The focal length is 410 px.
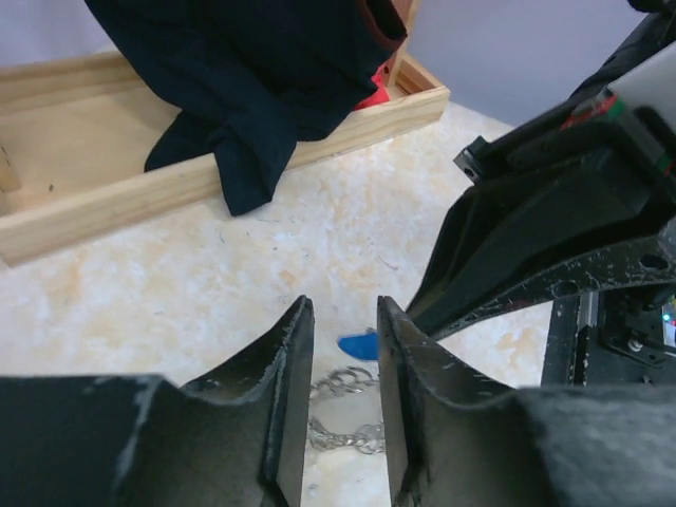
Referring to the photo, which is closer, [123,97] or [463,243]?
[463,243]

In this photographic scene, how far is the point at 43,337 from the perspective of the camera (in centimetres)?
35.2

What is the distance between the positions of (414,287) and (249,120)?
0.245m

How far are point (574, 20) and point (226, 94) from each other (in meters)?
0.492

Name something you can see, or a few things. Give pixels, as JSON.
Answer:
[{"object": "chain", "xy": [343, 382]}]

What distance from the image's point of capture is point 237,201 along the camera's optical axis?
441 millimetres

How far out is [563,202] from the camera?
0.447 ft

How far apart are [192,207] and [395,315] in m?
0.388

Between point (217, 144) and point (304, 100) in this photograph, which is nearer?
point (217, 144)

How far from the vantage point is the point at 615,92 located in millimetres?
131

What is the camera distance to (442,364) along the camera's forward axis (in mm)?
86

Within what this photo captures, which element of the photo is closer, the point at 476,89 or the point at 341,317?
the point at 341,317

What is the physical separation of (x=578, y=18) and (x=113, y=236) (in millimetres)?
655

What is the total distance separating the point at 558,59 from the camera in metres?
0.608

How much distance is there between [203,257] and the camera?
42.5 cm

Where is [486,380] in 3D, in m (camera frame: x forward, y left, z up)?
(0.076, -0.027, -0.024)

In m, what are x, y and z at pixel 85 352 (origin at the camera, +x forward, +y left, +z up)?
(0.352, 0.222, -0.084)

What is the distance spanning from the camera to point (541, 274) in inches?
6.24
